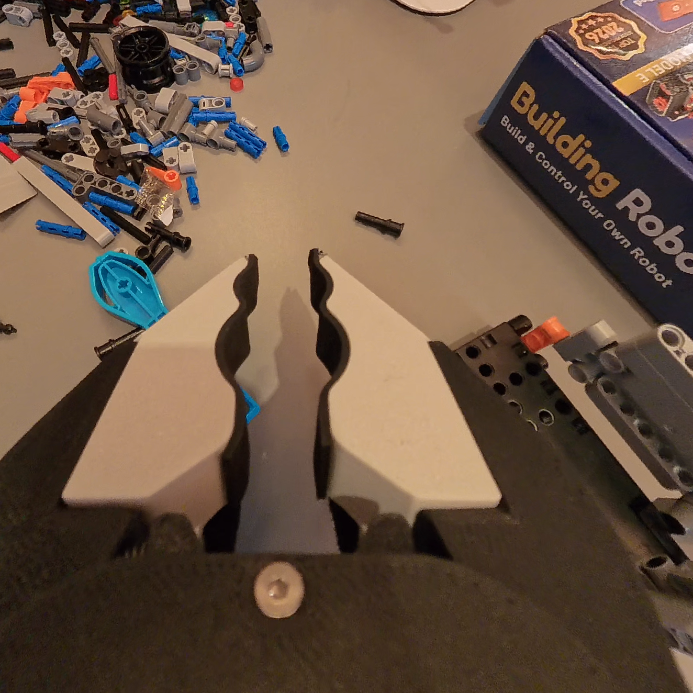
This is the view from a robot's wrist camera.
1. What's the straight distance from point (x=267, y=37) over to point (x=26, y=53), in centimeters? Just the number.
14.6
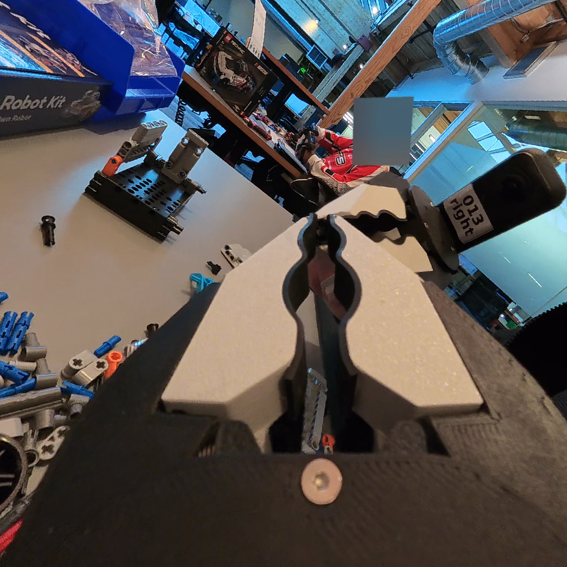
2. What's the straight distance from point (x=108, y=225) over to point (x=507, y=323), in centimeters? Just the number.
339.7
